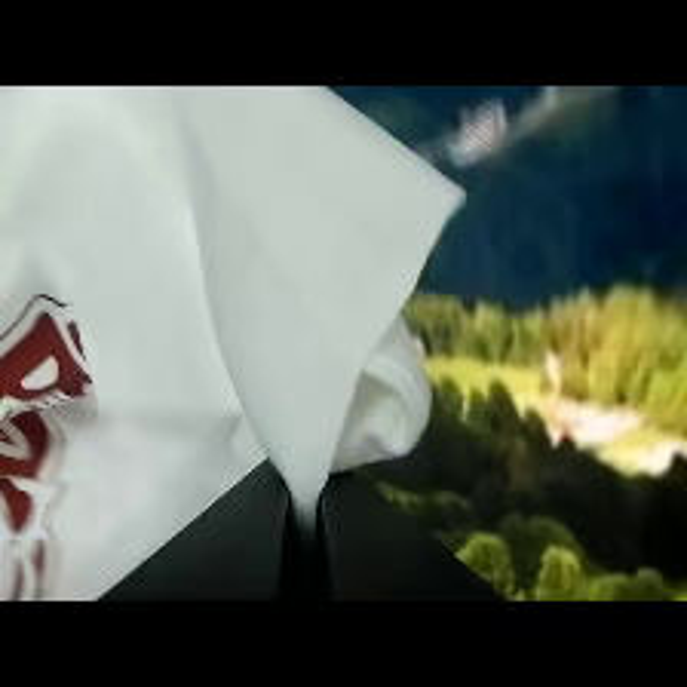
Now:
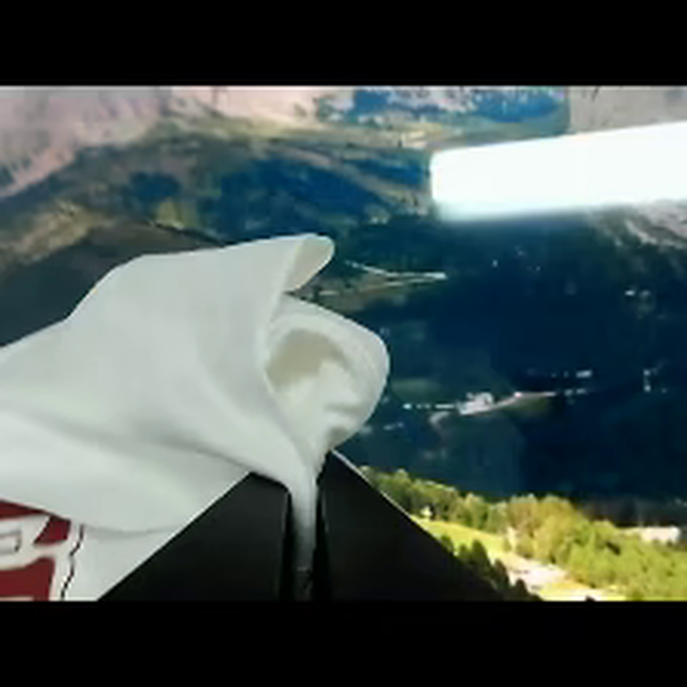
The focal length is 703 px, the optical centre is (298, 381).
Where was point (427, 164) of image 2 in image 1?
out of view
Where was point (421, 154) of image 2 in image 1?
out of view
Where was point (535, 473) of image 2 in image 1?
[586, 243]
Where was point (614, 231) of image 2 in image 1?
out of view
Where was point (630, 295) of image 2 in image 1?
out of view
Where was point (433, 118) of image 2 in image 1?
out of view
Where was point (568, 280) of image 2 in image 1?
out of view
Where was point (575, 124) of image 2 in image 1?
out of view
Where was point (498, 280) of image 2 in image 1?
out of view
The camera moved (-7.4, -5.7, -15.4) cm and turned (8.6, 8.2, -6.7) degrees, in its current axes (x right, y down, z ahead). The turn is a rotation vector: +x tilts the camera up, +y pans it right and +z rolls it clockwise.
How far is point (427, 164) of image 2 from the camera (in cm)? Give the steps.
In image 1: out of view, so can't triangulate
Depth by eye: about 48.4 cm
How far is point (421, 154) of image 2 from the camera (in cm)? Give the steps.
In image 1: out of view, so can't triangulate
Depth by eye: about 48.7 cm
